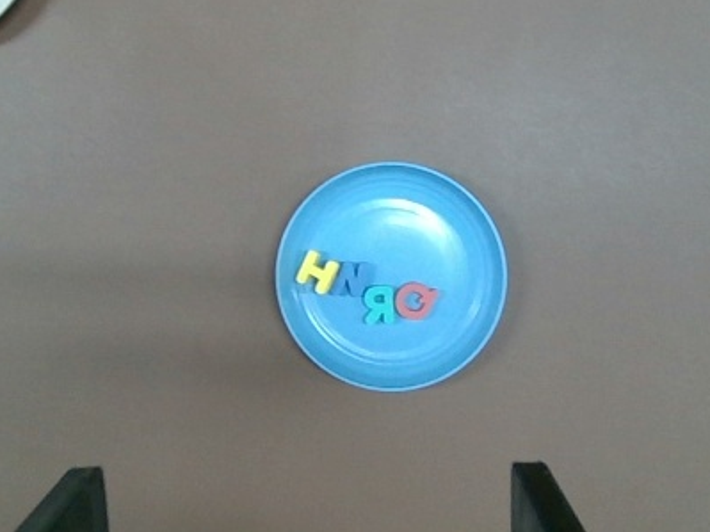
What's the distance between the gripper's fingertips and the blue plate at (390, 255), in metres?
Answer:
about 0.449 meters
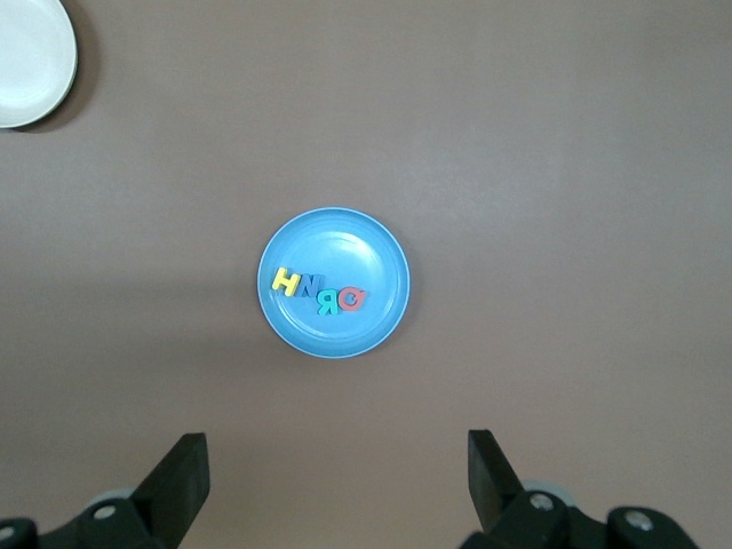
What's the distance between the gripper's fingertips and the blue plate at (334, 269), in metres?
Answer:
about 0.436 meters
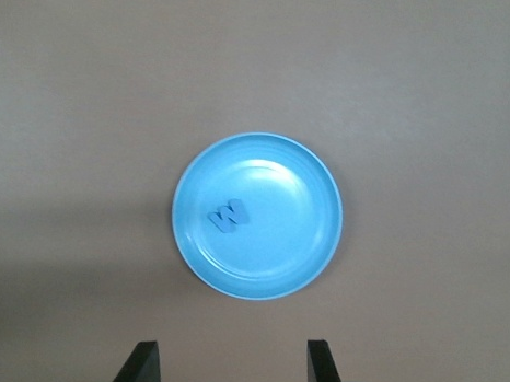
What's the distance between the gripper's fingertips and the blue plate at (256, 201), in metres?
Answer:
about 0.354 meters
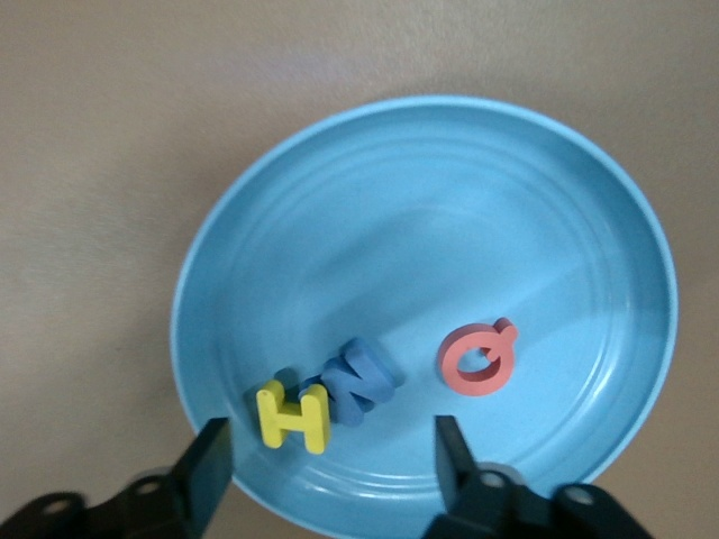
What's the distance between the gripper's fingertips and the blue plate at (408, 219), in metres?
Answer:
about 0.086 meters
